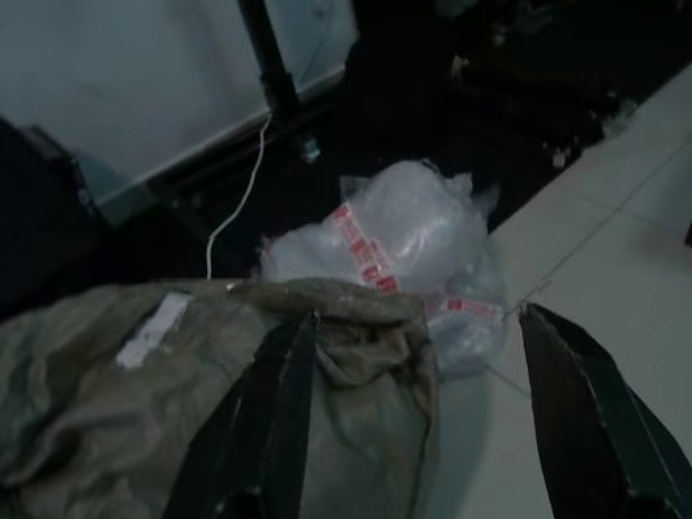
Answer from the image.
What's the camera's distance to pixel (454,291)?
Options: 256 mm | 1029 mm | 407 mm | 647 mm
1029 mm
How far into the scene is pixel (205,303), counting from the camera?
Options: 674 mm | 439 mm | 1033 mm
674 mm
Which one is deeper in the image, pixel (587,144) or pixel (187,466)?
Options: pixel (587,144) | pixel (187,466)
pixel (587,144)
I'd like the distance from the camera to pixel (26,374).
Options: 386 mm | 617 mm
617 mm
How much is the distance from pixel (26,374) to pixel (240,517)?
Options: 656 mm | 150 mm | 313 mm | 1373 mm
656 mm
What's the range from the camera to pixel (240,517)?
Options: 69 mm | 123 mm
69 mm
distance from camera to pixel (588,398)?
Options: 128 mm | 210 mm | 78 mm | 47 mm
78 mm
